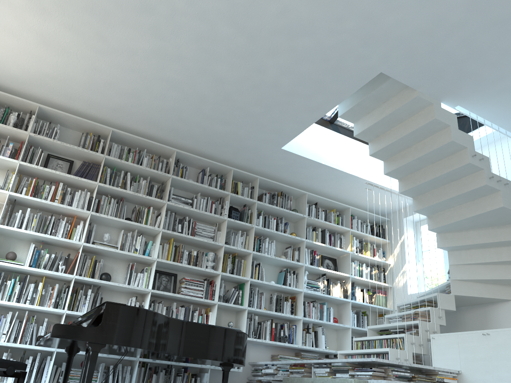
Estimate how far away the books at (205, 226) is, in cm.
587.0
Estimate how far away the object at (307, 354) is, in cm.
602.7
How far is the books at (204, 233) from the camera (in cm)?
583.5
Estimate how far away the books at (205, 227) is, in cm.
586.2
